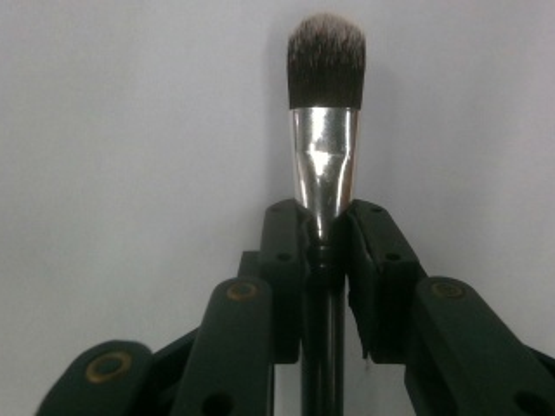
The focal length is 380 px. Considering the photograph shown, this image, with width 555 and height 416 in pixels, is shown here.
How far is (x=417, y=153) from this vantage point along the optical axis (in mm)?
110

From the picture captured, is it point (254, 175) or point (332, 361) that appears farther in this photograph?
point (254, 175)

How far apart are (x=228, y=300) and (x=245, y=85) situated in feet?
0.212

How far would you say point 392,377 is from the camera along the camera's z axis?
4.23 inches

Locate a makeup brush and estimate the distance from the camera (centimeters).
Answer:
(323, 85), 8.1 centimeters

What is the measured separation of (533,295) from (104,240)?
13.0 cm

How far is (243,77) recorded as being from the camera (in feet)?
0.349

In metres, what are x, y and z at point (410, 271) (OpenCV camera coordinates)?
(0.025, 0.012, 0.070)

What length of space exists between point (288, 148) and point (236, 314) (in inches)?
2.28

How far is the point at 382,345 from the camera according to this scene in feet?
0.243

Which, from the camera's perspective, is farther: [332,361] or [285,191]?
[285,191]

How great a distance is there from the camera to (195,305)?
0.109 metres

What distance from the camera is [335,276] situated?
0.085 metres

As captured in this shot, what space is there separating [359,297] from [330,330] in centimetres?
1.3

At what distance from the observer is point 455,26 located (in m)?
0.109

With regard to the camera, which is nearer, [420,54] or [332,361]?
[332,361]

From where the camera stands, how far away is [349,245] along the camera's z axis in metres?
0.085

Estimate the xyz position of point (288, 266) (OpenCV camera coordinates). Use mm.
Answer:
(2, 11, 71)
